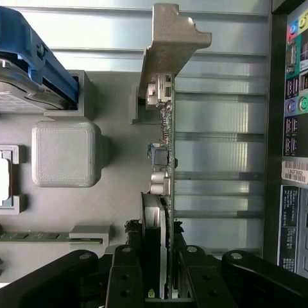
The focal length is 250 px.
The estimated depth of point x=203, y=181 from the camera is 0.259 m.
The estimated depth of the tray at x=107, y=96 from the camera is 0.244 m.
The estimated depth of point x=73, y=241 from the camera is 0.220 m.
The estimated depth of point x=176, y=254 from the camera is 0.118 m.
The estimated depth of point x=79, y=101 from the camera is 0.203 m.
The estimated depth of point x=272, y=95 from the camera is 0.243 m.
